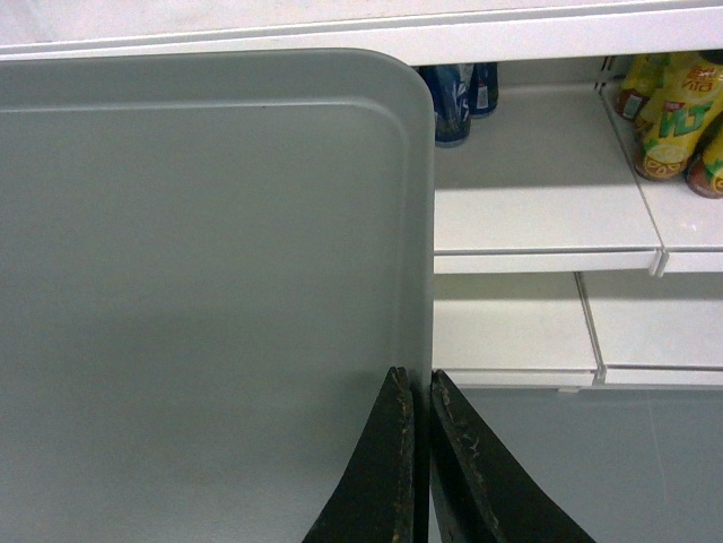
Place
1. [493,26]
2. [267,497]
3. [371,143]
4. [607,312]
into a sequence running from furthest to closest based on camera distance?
[607,312] > [493,26] > [371,143] > [267,497]

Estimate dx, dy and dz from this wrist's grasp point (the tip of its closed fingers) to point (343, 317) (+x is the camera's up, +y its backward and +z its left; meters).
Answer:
(0.013, -0.016, 0.016)

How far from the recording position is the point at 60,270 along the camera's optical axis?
13.0 cm

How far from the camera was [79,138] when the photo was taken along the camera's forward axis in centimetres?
16.0

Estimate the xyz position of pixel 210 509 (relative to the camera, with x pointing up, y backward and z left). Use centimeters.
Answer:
(-5.0, -9.7, 3.4)

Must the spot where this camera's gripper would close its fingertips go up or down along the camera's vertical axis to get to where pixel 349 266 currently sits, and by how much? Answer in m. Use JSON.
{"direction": "up", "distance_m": 0.026}

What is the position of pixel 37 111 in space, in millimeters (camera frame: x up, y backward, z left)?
(64, -170, 126)

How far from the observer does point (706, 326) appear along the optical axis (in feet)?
2.536

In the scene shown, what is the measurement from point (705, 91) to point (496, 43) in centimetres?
32.5

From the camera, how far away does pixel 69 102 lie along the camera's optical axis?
16.9 cm

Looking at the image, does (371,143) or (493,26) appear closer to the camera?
(371,143)

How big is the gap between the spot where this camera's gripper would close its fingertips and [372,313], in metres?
0.023

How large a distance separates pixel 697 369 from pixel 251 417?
33.88 inches

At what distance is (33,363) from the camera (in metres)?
0.118

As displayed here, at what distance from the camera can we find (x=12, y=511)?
0.104 metres

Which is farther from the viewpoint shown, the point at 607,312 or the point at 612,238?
the point at 607,312

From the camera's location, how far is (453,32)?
345 millimetres

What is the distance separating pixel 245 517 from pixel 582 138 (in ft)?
2.447

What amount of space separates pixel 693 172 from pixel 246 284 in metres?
0.685

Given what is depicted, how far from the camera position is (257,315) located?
0.118 m

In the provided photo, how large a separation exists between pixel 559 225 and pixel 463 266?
140 millimetres

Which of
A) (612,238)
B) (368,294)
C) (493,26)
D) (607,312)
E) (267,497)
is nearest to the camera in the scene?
(267,497)

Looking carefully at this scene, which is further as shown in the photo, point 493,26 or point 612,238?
point 612,238

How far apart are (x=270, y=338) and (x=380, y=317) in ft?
0.094

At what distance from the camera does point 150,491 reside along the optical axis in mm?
99

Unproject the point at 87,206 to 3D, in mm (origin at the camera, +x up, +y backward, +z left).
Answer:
(23, -142, 89)

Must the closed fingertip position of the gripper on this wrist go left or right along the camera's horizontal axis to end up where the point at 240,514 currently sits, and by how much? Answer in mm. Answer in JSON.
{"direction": "left", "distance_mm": 37}
